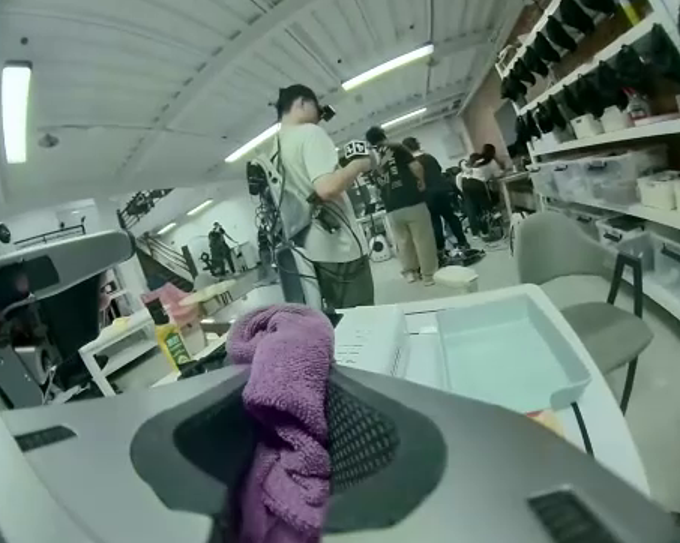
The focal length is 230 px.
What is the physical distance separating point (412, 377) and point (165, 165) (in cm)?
482.7

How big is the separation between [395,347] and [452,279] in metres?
1.374

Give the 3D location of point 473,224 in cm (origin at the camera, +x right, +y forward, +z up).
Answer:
(210.6, 336.2, 69.4)

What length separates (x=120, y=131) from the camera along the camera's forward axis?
1.655m

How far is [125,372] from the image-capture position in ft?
6.780

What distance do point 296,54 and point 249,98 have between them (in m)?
0.958

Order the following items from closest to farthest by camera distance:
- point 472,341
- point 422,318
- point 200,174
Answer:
point 472,341 < point 422,318 < point 200,174

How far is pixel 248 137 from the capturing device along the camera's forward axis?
3.690 m

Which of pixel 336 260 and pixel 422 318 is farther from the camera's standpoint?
pixel 336 260

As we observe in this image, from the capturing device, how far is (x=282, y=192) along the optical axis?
2.919 ft

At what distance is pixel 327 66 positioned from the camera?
2.409 meters

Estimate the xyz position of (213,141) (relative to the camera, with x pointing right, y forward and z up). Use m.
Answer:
(-2.172, 3.211, 2.326)

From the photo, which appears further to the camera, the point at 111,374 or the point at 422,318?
the point at 111,374

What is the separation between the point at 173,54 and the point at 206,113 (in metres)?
1.279

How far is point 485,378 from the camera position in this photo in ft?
0.955

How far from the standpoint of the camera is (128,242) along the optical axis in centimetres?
11.4

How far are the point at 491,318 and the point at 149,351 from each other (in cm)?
403.7

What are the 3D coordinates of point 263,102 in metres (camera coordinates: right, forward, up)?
(-1.065, 2.747, 2.572)

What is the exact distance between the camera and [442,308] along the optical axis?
48.0 centimetres

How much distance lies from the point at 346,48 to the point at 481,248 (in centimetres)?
315.7

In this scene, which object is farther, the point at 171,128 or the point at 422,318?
the point at 171,128

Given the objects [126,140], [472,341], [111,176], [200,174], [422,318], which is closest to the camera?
[472,341]

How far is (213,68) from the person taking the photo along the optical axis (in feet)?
4.942
